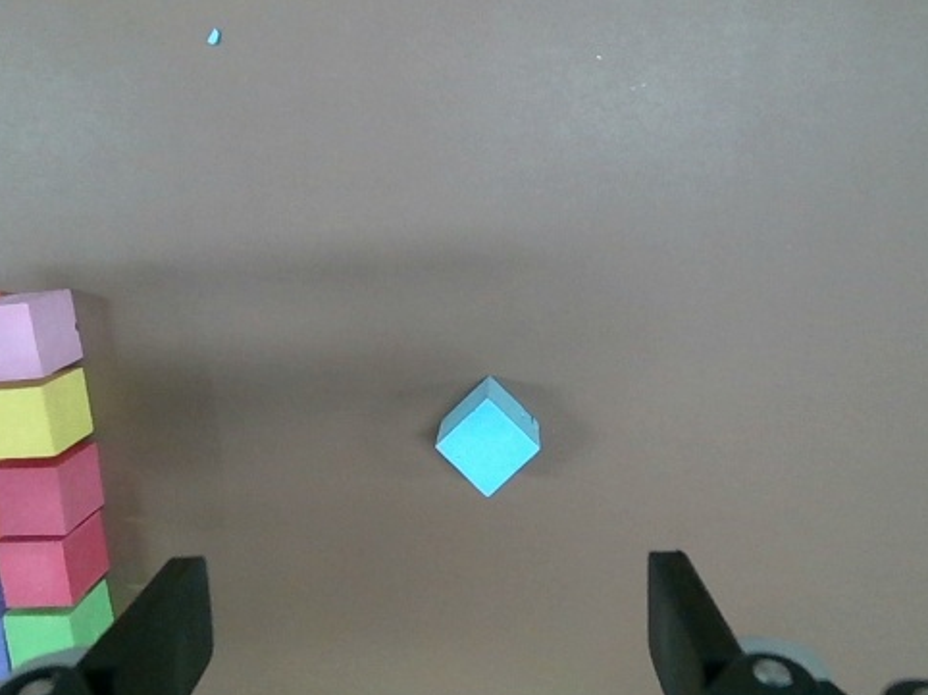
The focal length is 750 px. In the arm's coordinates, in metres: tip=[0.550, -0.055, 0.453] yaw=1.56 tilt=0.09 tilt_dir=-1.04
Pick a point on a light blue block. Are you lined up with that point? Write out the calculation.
Light blue block: at (489, 434)
Going straight down, the gripper lands at: (505, 273)
Gap right in the image ≈ -0.011 m
Gap up in the image ≈ -0.117 m
Image right, in the arm's axes = (cos(yaw), sin(yaw)) = (cos(1.56), sin(1.56)) = (0.011, 1.000)
Image up, in the arm's axes = (-sin(yaw), cos(yaw)) = (-1.000, 0.011)
Move = gap right × image right + gap up × image up = -0.011 × (0.011, 1.000) + (-0.117) × (-1.000, 0.011) = (0.117, -0.012) m
Target = tip + move = (0.550, -0.055) + (0.117, -0.012) = (0.667, -0.067) m
Distance to move = √(0.117² + (-0.012)²) = 0.118 m
Lined up (within 0.02 m)? 0.118 ≥ 0.02, so no
